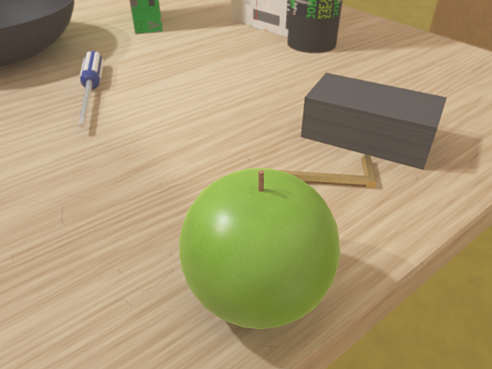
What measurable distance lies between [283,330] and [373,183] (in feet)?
0.44

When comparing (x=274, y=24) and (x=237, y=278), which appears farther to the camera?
(x=274, y=24)

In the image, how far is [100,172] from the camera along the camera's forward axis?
31.6cm

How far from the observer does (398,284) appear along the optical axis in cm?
23.8

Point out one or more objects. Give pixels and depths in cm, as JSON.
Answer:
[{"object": "screwdriver", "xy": [89, 81], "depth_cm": 40.8}]

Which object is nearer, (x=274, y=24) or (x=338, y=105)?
(x=338, y=105)

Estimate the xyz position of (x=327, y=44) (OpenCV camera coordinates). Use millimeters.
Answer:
(94, -163, 489)

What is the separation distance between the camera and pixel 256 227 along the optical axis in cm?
17.4

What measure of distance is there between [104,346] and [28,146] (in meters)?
0.20

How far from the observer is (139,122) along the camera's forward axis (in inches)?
14.63

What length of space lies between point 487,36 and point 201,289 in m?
2.27

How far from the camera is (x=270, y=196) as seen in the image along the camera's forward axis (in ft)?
0.60

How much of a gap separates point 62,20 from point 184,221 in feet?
1.18

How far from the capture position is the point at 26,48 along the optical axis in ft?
1.42

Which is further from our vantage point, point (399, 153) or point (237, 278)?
point (399, 153)

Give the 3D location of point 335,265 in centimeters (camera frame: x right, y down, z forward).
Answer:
(4.1, 3.7, 19.1)

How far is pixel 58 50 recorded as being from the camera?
1.640 feet

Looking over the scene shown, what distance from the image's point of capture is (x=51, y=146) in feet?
1.12
